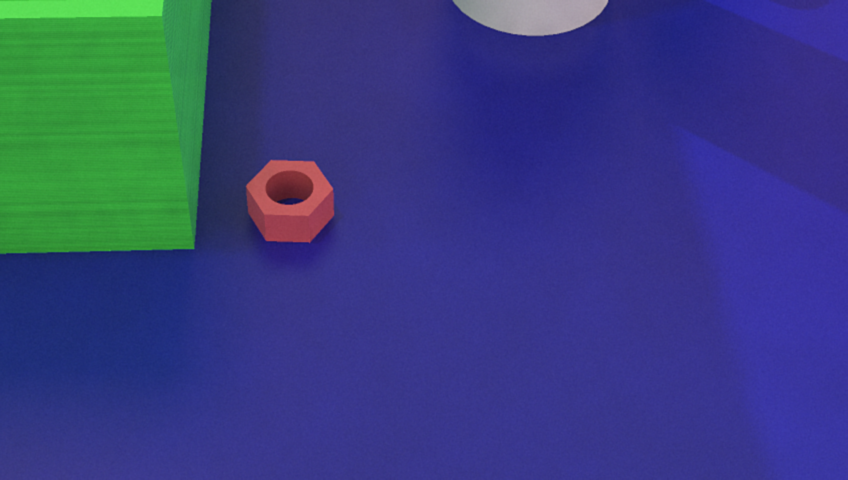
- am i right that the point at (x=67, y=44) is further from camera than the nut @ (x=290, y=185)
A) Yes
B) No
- B) No
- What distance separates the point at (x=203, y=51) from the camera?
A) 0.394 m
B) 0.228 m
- A) 0.394 m
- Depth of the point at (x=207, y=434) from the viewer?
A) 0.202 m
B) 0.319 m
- B) 0.319 m
